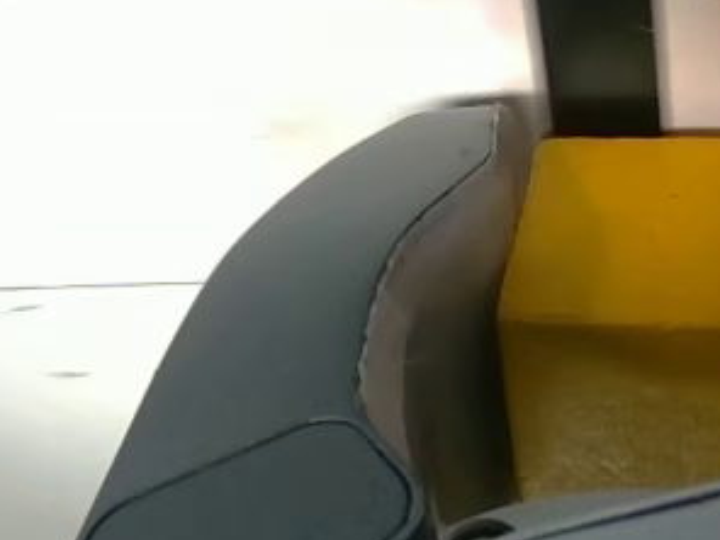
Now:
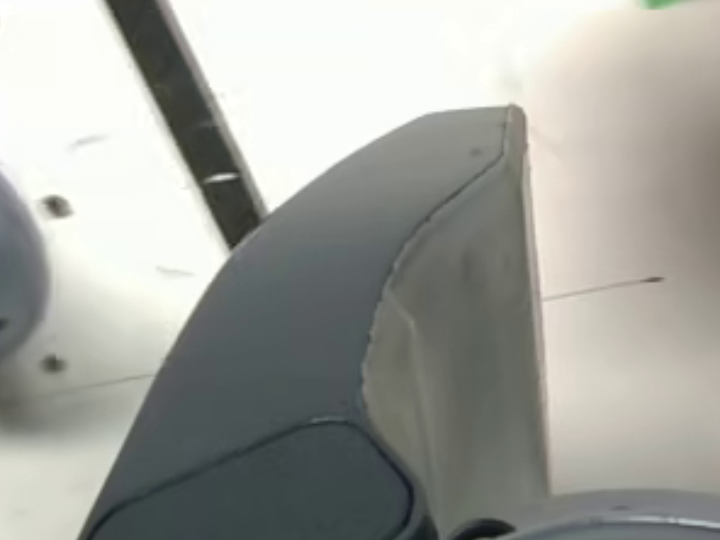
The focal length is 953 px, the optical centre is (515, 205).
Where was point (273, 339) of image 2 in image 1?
on the gripper
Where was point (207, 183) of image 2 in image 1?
out of view
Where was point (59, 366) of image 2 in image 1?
out of view
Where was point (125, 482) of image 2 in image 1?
on the gripper
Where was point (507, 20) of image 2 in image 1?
out of view
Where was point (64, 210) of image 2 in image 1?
out of view
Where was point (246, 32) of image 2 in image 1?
out of view
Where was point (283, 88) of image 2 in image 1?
out of view
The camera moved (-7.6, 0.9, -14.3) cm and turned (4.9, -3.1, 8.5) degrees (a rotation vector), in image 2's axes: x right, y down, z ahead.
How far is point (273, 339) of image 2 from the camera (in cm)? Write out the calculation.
Same point in image 1: it moves with the camera, so can't triangulate
Depth ~ 8.4 cm
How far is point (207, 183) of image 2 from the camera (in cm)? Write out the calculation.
Same point in image 1: out of view, so can't triangulate
Depth ~ 31.2 cm
